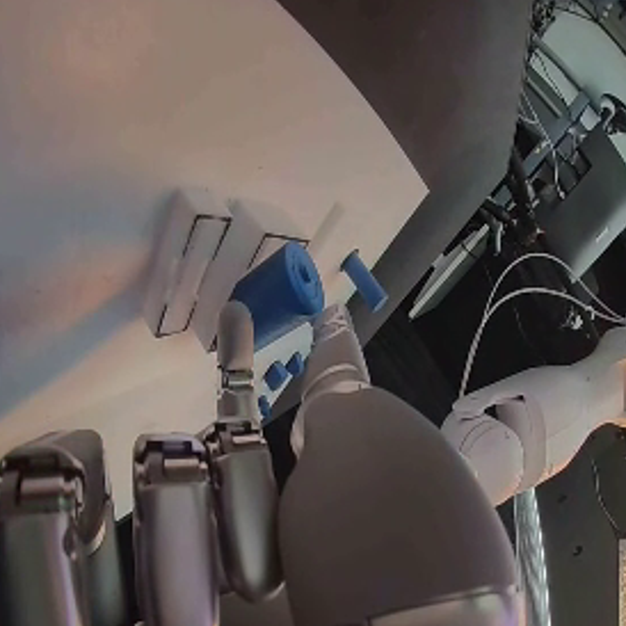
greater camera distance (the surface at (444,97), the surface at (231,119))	the surface at (444,97)
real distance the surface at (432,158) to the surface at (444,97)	6.8 centimetres
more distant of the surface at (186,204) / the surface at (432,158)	the surface at (432,158)
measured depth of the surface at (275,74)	10.7 centimetres
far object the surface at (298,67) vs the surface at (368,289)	the surface at (368,289)
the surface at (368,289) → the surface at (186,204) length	16.8 centimetres
